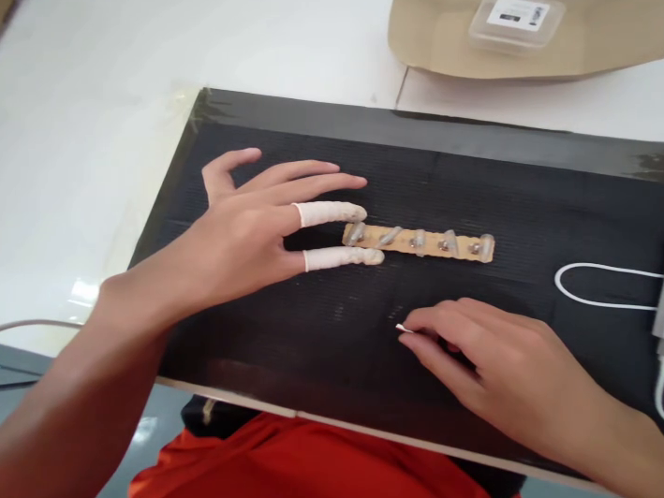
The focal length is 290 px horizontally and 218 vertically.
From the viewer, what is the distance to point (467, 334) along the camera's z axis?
15.7 centimetres

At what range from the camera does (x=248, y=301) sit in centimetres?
25.2

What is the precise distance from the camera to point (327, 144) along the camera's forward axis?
24.1 centimetres

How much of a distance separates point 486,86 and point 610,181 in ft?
0.46

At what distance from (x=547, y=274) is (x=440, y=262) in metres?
0.08

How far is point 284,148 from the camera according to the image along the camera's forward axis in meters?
0.25

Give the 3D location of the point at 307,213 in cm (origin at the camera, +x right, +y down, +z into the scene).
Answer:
(-1.4, -2.8, 16.8)

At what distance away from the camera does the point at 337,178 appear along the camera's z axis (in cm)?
19.3

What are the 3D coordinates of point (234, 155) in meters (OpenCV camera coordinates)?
(-0.062, -0.081, 0.191)

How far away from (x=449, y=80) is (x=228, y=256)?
0.820ft

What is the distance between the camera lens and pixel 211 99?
0.867ft

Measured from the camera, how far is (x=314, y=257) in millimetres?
196

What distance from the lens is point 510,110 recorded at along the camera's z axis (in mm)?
211

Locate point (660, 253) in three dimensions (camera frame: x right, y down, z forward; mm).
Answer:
(241, 5, 189)

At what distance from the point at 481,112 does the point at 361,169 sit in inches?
4.57

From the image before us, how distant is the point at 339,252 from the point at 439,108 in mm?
181

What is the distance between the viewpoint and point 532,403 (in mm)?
142
